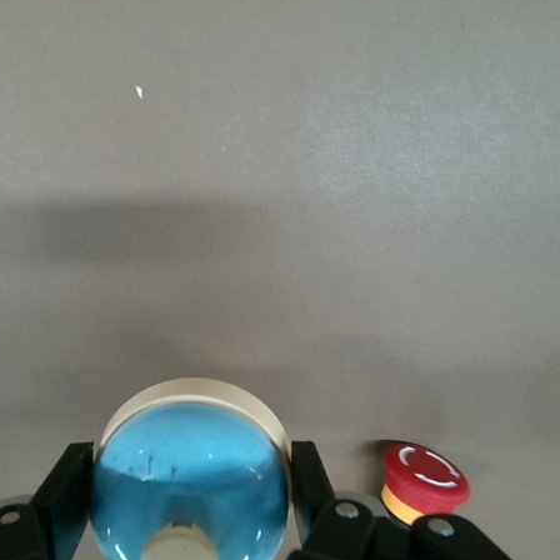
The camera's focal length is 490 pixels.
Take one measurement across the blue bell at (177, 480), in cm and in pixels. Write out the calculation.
Real size ≈ 5.5 cm
Opposite edges: (93, 480), (290, 480)
Size in pixels = 290 - 93 = 197 px
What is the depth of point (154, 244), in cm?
22.8
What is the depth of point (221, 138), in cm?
21.7
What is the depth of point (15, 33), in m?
0.21
